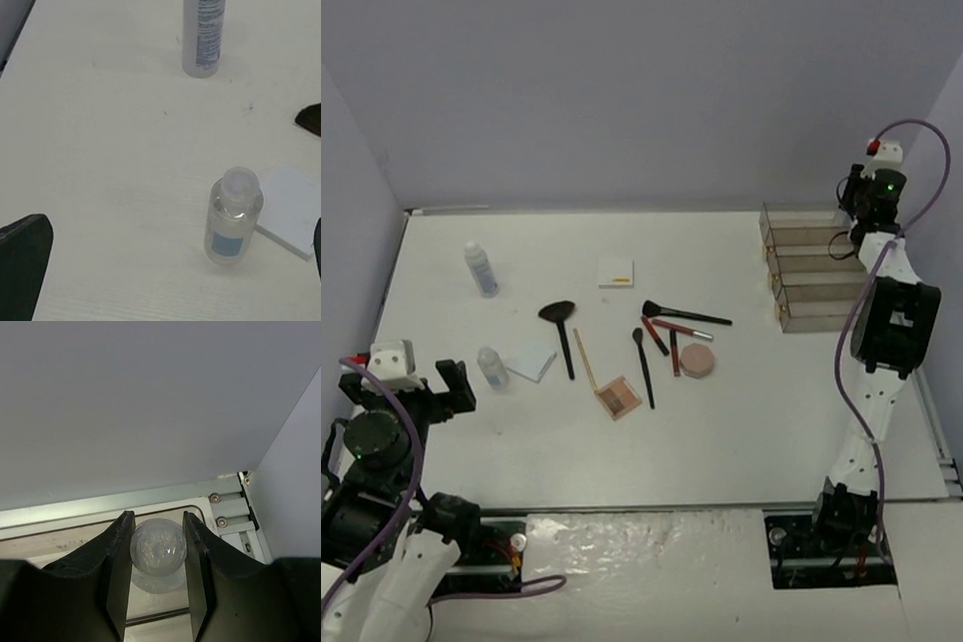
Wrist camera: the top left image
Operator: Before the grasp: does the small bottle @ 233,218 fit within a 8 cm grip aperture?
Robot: Yes.
